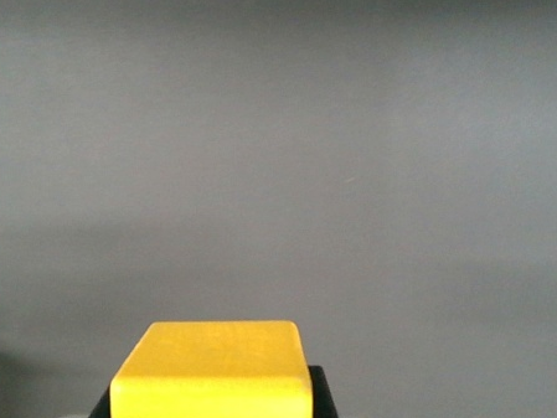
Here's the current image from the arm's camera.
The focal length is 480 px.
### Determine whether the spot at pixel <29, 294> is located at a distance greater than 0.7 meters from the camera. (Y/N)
N.

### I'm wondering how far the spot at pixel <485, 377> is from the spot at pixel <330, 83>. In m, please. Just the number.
0.328

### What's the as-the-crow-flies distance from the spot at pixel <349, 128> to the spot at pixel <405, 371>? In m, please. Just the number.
0.249

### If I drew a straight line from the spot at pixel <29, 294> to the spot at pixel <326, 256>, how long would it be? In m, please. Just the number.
0.305

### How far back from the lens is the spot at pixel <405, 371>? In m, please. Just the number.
0.487

